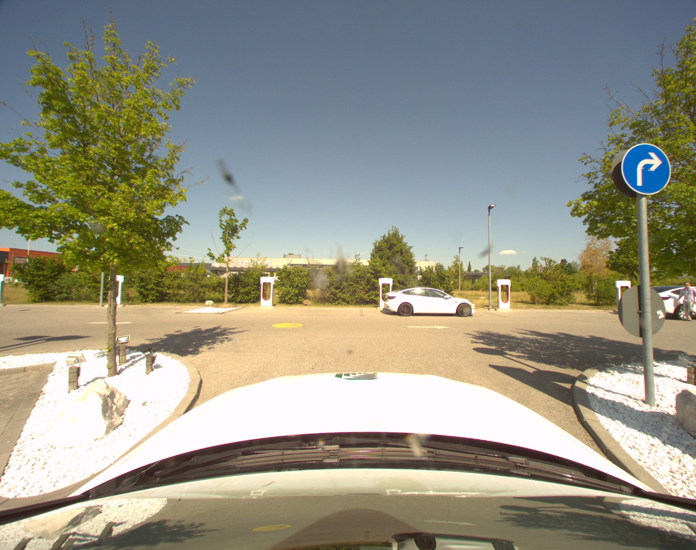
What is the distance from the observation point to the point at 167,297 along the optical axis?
18067 millimetres

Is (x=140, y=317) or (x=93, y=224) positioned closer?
(x=93, y=224)

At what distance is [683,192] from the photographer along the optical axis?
2.91 meters

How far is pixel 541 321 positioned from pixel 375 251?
12719 millimetres

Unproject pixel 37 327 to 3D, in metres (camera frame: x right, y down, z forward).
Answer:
(-9.78, 1.65, 8.06)

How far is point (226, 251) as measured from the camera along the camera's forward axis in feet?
52.7

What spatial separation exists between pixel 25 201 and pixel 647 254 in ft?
28.2

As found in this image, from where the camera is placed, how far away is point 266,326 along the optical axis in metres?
8.61

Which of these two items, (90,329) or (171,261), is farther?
(90,329)

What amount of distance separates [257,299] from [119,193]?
1627 cm

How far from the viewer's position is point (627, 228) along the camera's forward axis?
13.1 feet

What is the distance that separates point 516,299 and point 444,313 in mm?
8992

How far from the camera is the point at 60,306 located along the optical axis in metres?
15.5

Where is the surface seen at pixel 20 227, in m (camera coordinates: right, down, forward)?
(-3.95, -0.54, 3.10)

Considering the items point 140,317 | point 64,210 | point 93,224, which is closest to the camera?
point 64,210

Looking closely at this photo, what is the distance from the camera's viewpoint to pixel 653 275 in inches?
153

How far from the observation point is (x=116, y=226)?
11.1 ft

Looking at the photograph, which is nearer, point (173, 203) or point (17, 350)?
point (173, 203)

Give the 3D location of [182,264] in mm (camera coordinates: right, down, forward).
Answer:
(-2837, -154, 4343)

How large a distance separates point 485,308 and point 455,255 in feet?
82.5

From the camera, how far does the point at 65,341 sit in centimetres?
608

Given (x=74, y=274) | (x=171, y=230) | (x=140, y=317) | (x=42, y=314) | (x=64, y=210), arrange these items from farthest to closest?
(x=74, y=274), (x=42, y=314), (x=140, y=317), (x=171, y=230), (x=64, y=210)

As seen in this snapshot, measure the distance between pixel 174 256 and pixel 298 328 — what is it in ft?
15.2
